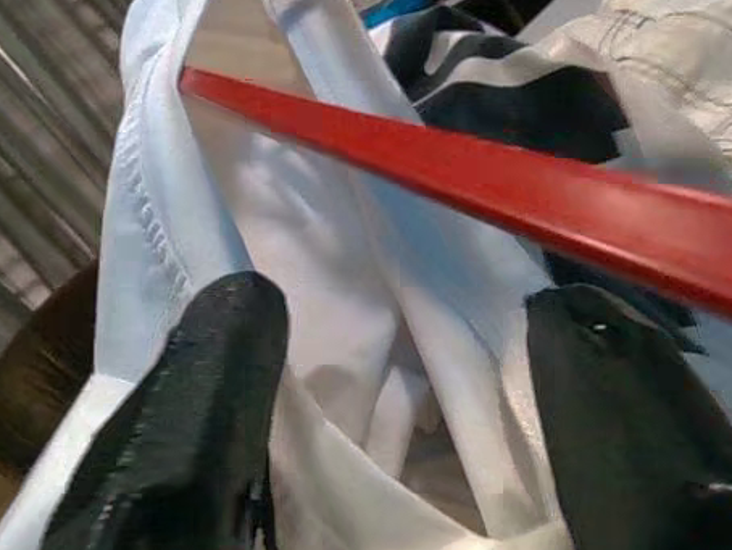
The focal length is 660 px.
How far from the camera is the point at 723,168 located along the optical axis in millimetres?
203

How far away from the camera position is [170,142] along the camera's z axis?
139mm

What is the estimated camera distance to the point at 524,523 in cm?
10.3

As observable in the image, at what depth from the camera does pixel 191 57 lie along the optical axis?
16.6cm

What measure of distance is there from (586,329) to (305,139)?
1.89 inches

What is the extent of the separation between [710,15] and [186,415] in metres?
0.35

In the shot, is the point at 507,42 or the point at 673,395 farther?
the point at 507,42

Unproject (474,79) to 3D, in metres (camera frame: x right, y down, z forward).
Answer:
(0.036, -0.065, 0.218)

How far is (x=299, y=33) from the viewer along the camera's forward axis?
180 mm

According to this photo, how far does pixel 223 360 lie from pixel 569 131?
159 mm

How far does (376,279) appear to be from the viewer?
157 mm

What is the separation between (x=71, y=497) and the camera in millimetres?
62

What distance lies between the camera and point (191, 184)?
133mm

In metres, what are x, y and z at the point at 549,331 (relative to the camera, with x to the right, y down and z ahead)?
(0.025, 0.008, 0.092)

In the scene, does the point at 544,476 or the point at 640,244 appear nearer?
the point at 640,244

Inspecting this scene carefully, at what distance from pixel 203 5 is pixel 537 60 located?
0.11m

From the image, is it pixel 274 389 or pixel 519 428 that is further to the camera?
pixel 519 428
